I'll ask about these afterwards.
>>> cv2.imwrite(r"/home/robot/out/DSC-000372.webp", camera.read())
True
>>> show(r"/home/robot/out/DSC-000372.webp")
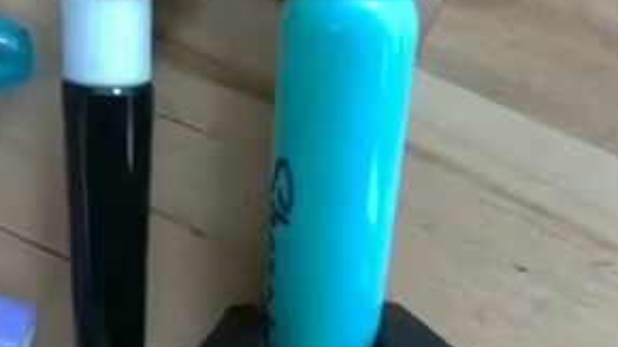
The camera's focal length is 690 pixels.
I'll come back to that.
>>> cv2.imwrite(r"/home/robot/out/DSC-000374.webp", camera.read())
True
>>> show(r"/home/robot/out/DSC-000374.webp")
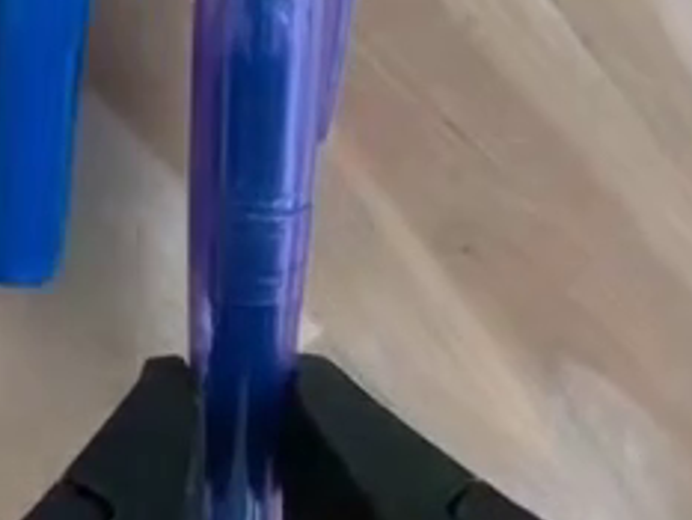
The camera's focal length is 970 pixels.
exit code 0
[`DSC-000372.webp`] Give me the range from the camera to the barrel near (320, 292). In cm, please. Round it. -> 9
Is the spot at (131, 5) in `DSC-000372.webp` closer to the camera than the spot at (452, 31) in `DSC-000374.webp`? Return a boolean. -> true
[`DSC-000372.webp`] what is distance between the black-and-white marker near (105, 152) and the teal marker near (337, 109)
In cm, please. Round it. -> 3
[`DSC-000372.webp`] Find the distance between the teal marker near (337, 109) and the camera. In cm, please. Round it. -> 8
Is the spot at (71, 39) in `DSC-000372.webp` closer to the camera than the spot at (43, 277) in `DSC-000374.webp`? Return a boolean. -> true
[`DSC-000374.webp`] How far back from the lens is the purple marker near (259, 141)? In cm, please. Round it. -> 9
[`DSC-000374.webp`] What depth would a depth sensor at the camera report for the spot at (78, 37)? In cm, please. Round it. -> 10
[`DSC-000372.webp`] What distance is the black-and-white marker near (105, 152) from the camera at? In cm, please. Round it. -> 8
